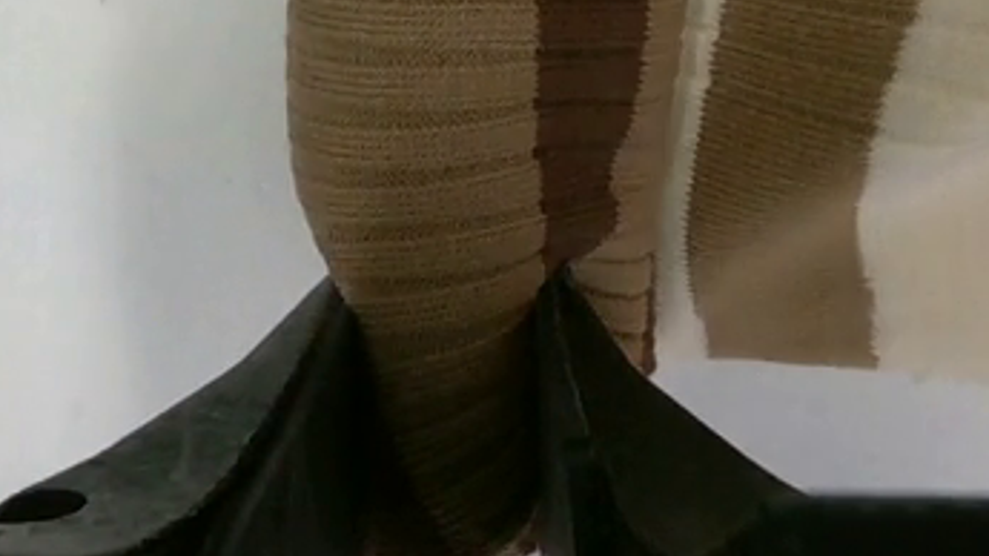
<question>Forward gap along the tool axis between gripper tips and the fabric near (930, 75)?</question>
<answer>0.007 m</answer>
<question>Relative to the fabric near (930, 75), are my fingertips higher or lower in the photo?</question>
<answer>lower</answer>
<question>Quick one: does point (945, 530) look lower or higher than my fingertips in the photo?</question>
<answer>lower</answer>
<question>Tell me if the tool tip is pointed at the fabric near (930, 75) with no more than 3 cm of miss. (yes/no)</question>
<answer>no</answer>
